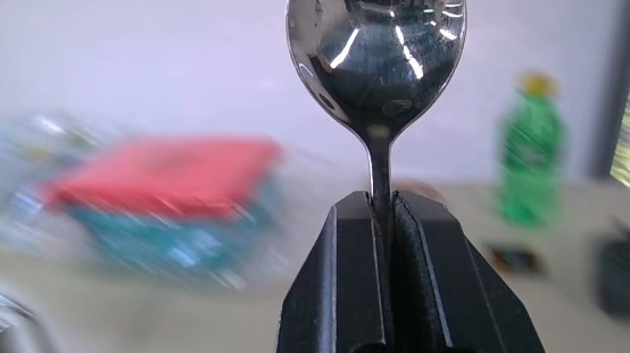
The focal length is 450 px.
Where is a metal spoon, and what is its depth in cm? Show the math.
Pixel: (376, 11)
Opposite edges: (289, 47), (433, 101)
Apparent size = sqrt((433 - 289)^2 + (101 - 47)^2) = 154 px
Actual size ≈ 3.8 cm
Depth = focal length * actual size / apparent size = 450 * 3.8 / 154 = 11.1 cm
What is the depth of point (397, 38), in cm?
10.6
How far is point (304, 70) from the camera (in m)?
0.11
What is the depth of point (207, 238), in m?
0.45
